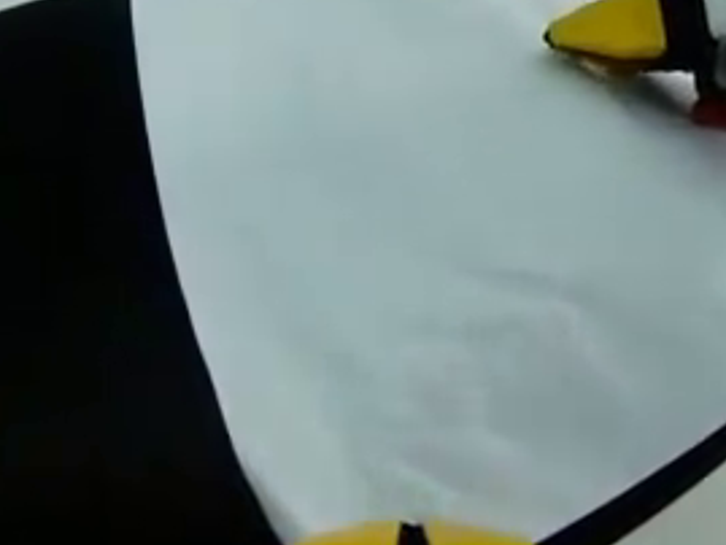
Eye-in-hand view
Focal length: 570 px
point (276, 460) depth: 12.9 centimetres
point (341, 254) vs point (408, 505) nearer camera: point (408, 505)
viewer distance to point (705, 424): 13.9 centimetres
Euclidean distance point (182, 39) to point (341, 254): 13.5 centimetres
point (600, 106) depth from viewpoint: 21.6 centimetres
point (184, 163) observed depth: 18.2 centimetres
